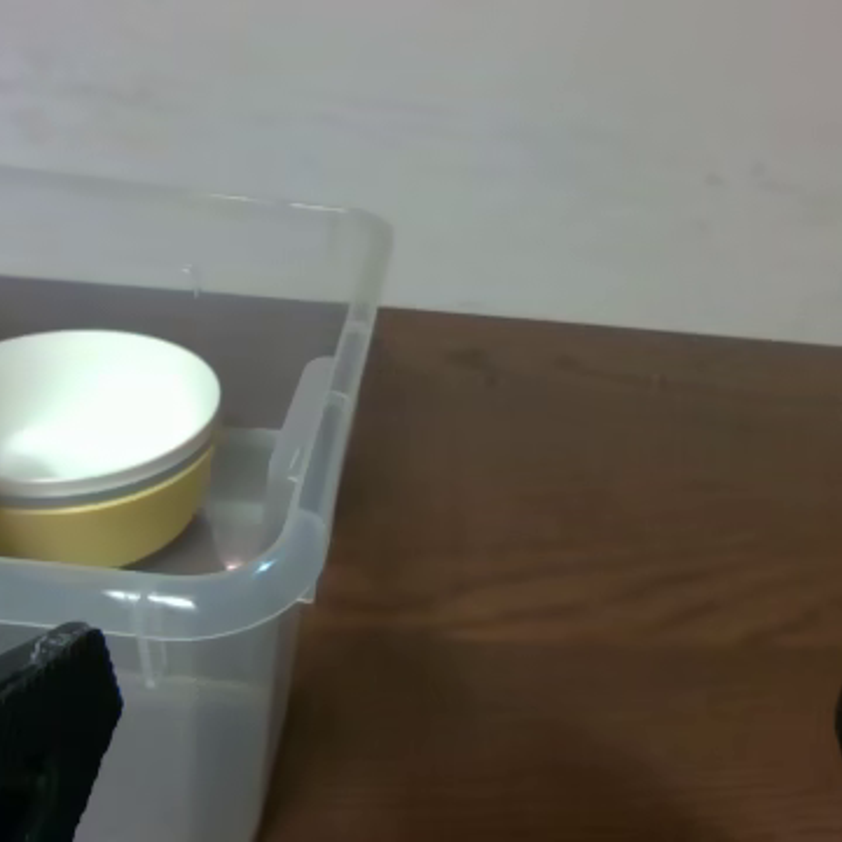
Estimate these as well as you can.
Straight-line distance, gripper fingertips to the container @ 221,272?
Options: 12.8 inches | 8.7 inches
12.8 inches
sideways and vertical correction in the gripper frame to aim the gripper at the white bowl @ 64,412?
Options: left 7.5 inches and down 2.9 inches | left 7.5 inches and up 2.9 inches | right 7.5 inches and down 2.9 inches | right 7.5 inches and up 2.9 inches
left 7.5 inches and down 2.9 inches
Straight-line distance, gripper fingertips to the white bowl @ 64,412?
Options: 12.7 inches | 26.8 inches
12.7 inches
